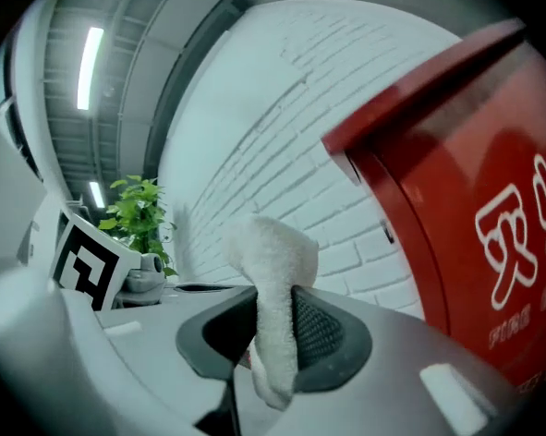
Q1. Point [272, 104] or the white cloth seen at [271, 263]: which one is farther away from the camera?
[1] point [272, 104]
[2] the white cloth seen at [271, 263]
A1. 1

Q2. How far is point [261, 198] from where the picture was taken?
[1] 0.165 meters
[2] 0.278 meters
[3] 0.469 meters
[4] 0.791 meters
A2. 3

Q3. Tell me how far into the scene point [240, 95] sits, measured from the camera.
[1] 0.558 meters
[2] 0.328 meters
A3. 1

Q4. Report the depth value at point [288, 110].
[1] 0.750 meters
[2] 0.391 meters
A4. 2

Q5. Quick one: depth of point [240, 135]?
[1] 0.545 meters
[2] 1.840 meters
[3] 0.297 meters
[4] 1.001 meters
A5. 1

